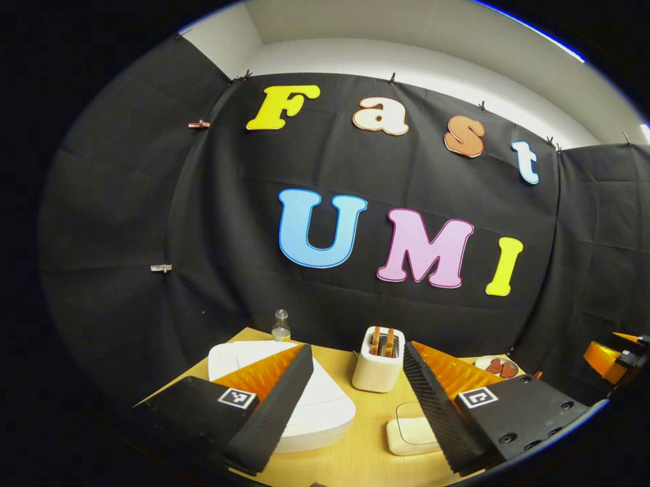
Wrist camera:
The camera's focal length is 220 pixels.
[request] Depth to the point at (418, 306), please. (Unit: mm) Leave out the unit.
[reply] 700
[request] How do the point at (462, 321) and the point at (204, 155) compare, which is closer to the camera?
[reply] point at (462, 321)
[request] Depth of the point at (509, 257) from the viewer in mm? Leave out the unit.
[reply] 608
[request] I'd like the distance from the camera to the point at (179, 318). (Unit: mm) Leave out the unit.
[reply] 760
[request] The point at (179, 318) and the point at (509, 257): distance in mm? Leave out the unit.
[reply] 1423
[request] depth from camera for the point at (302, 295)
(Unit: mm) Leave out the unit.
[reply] 790
